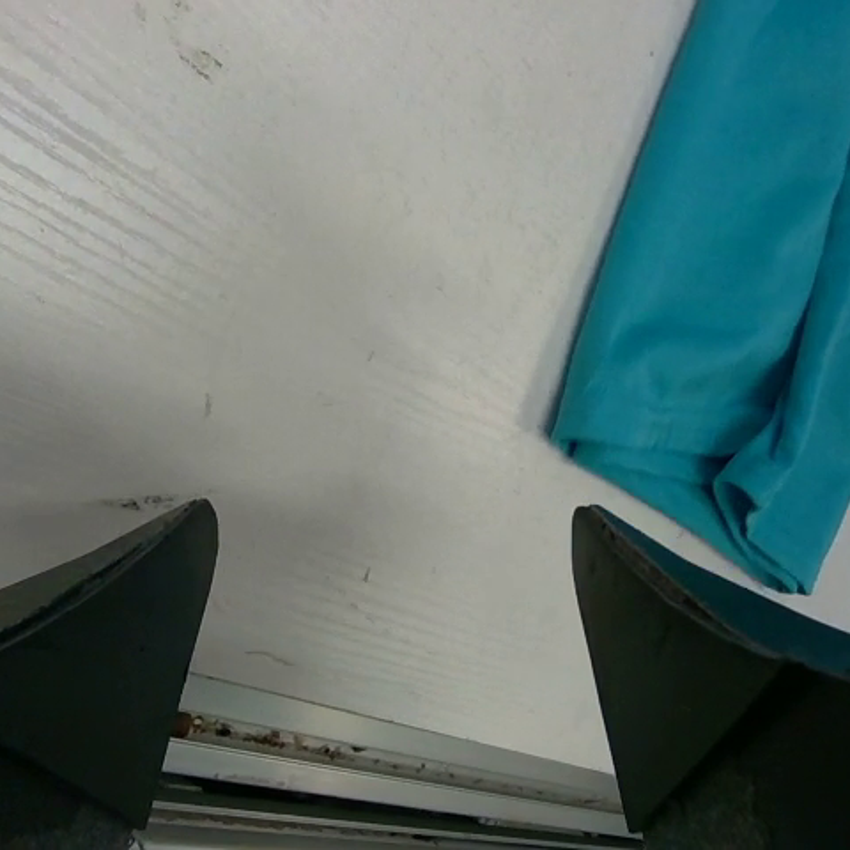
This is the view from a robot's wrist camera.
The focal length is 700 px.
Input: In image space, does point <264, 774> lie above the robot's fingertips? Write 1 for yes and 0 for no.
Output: 0
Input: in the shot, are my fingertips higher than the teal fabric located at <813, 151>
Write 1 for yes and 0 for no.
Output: 0
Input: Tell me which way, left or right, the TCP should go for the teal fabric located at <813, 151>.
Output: Right
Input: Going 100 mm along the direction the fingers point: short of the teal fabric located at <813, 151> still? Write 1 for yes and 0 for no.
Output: 1
